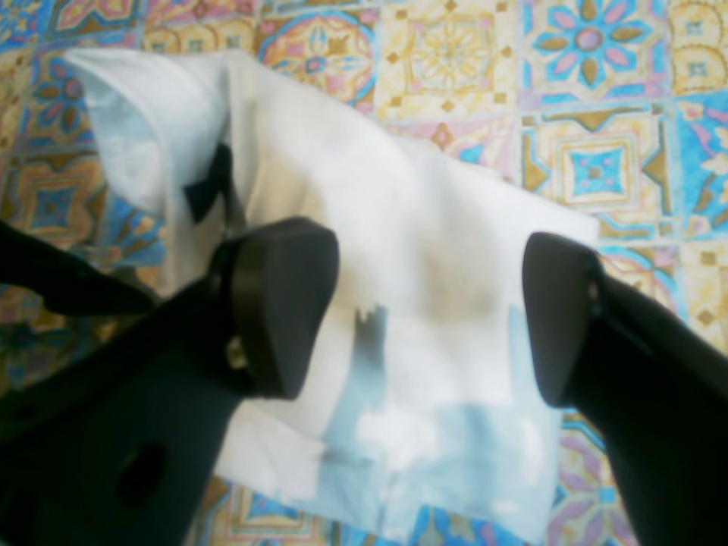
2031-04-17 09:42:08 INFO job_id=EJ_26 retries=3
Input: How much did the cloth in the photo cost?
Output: The photo can't show what the cloth cost, so I can't tell.
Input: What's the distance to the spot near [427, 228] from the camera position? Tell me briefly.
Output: Roughly 0.220 m from the viewpoint.
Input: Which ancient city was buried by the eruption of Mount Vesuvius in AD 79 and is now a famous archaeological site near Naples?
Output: Pompeii was buried by the eruption of Vesuvius in AD 79.
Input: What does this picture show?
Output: A crumpled white and pale blue cloth lies on a colourful surface with a patterned tile design, with dark gripper fingers in the foreground.
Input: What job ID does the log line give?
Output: EJ_26
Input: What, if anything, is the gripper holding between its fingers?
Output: Nothing that can be seen
